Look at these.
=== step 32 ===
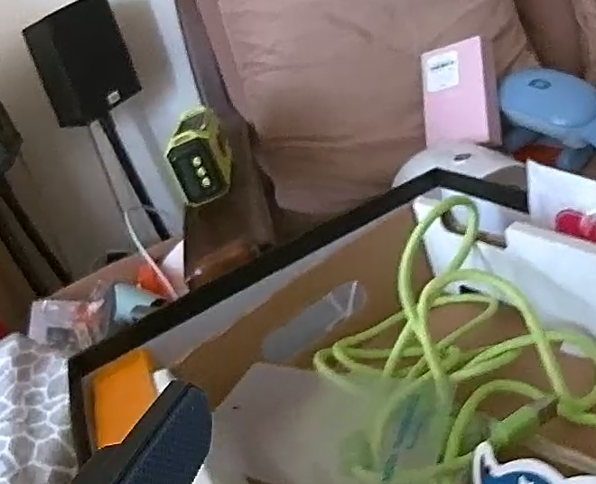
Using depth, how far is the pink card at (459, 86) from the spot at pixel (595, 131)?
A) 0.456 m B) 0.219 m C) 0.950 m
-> B
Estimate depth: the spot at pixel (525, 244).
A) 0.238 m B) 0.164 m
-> A
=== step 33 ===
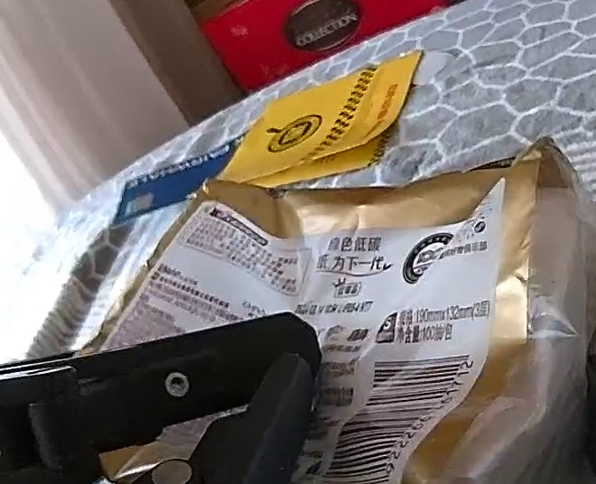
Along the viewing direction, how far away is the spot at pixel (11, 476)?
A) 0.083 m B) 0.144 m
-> A
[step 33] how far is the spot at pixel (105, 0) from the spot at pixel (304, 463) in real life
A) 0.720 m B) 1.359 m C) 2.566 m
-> A
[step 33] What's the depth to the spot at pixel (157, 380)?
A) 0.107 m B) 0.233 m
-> A
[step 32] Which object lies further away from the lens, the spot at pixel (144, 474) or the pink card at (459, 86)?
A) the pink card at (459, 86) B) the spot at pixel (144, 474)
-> A
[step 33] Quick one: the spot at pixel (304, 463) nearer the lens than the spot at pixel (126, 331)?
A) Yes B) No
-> A
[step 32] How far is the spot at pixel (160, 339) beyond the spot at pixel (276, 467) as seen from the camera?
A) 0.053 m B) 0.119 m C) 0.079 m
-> B
